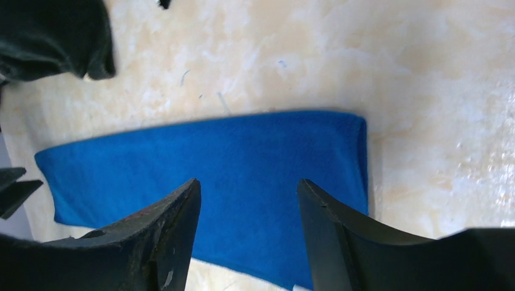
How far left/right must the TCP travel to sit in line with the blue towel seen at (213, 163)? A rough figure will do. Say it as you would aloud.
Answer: left: four centimetres
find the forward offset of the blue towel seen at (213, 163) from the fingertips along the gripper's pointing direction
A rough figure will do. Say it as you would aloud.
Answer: seven centimetres
